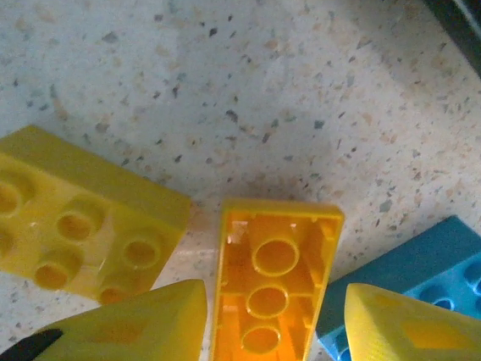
to point at the yellow lego at (80, 221) how must the gripper move in left right and up down
I need it in cm.
Answer:
4.8cm left, then 2.7cm up
How far does the orange lego at (271, 293) sit from the gripper fingertips (cm)?
Answer:
Approx. 0.4cm
How far does the camera sit from the yellow lego at (80, 221) (cm)?
Answer:
Approx. 8.0cm
